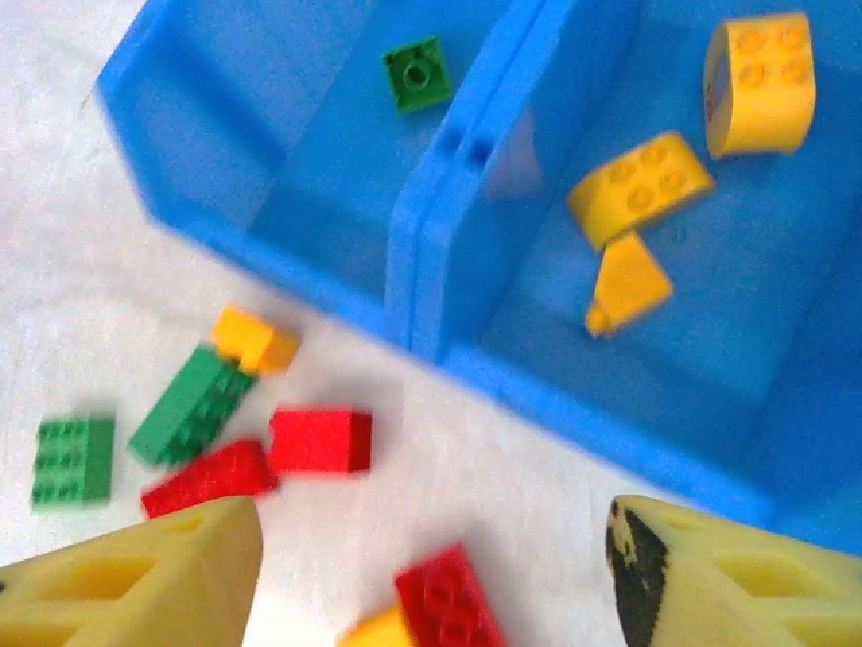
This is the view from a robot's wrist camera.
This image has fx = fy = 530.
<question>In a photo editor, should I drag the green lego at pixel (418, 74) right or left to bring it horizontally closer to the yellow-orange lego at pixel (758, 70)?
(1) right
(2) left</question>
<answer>1</answer>
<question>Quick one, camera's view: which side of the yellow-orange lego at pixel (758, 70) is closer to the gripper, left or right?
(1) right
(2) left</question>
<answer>2</answer>
